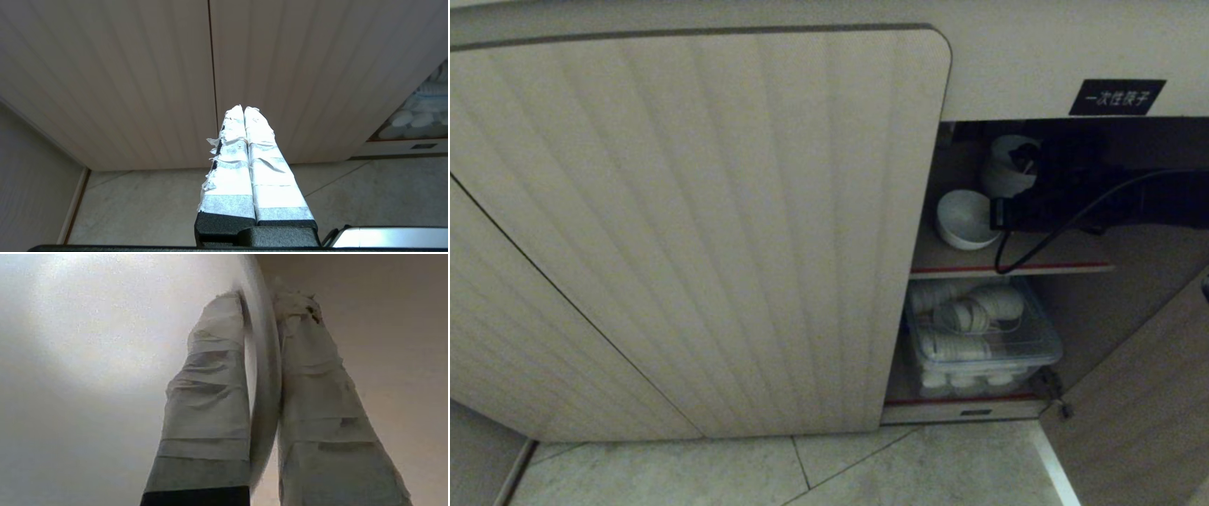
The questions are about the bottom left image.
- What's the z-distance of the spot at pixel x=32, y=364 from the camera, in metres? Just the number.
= 0.206
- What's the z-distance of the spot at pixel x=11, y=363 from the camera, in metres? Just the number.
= 0.202
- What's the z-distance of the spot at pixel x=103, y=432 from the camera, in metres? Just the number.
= 0.206
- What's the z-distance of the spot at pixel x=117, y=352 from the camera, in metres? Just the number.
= 0.207
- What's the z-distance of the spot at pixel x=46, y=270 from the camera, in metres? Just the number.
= 0.196
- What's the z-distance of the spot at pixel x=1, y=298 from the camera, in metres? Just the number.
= 0.196
